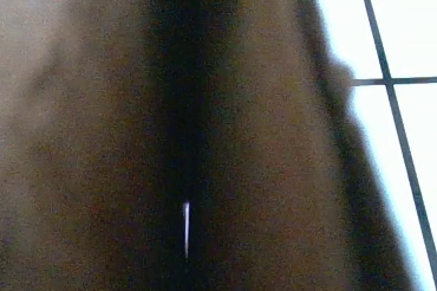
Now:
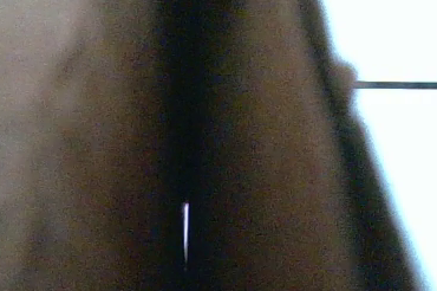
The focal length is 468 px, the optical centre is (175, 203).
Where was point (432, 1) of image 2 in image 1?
[352, 6]
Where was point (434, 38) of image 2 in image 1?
[355, 39]
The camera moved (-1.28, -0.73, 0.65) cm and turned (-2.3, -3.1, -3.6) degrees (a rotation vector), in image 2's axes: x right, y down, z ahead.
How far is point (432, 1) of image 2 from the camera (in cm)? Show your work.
Same point in image 1: (352, 6)
Lens distortion: small
Corrected for the turn = (352, 6) rotated by (2.3, 3.1, 3.6) degrees = (398, -9)
Shift in x = 398 - 432 = -34 px
Pixels from centre = 398 - 175 = 223 px
Depth = (focal length * move right - pixels from centre * move ahead) / shift = (468 * (-1.28) - 223 * 0.65) / (-34) = (-599.04 - 144.95) / (-34) = -743.99 / (-34) = 21.9 cm
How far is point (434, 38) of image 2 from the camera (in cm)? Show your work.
Same point in image 1: (355, 39)
Lens distortion: small
Corrected for the turn = (355, 39) rotated by (2.3, 3.1, 3.6) degrees = (399, 26)
Shift in x = 399 - 434 = -35 px
Pixels from centre = 399 - 175 = 224 px
Depth = (focal length * move right - pixels from centre * move ahead) / shift = (468 * (-1.28) - 224 * 0.65) / (-35) = (-599.04 - 145.6) / (-35) = -744.64 / (-35) = 21.3 cm
